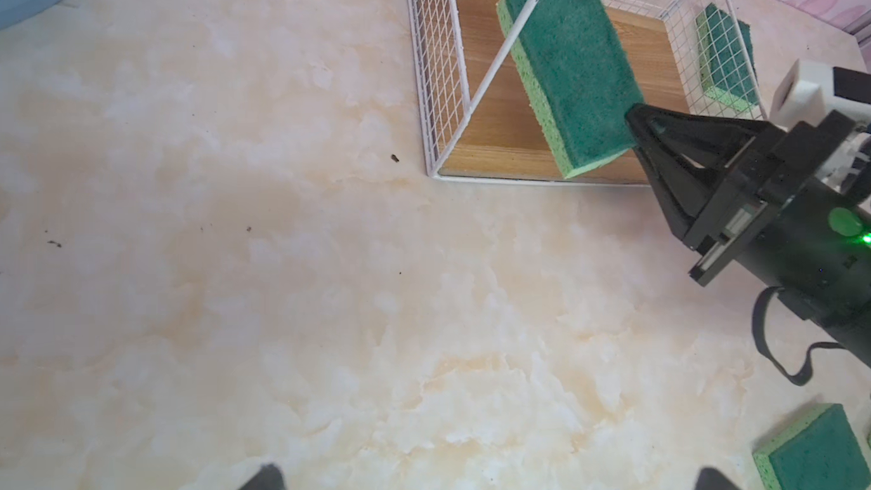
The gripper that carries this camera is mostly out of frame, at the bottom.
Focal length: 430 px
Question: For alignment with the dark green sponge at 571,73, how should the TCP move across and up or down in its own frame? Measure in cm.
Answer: 5.6 centimetres to the right, 5.6 centimetres up

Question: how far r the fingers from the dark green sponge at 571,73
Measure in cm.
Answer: 25.8 centimetres

